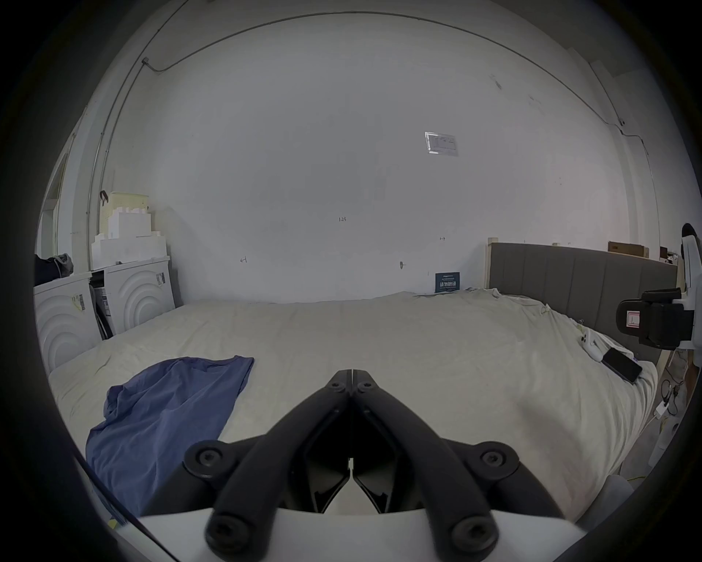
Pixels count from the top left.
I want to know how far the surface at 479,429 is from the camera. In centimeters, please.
26.1 cm
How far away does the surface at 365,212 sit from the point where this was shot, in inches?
45.5 in
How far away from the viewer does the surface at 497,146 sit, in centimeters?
105.7 cm
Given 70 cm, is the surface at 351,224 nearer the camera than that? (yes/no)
no
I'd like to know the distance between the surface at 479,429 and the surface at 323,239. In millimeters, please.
1123 mm
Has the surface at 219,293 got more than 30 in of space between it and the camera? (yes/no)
yes
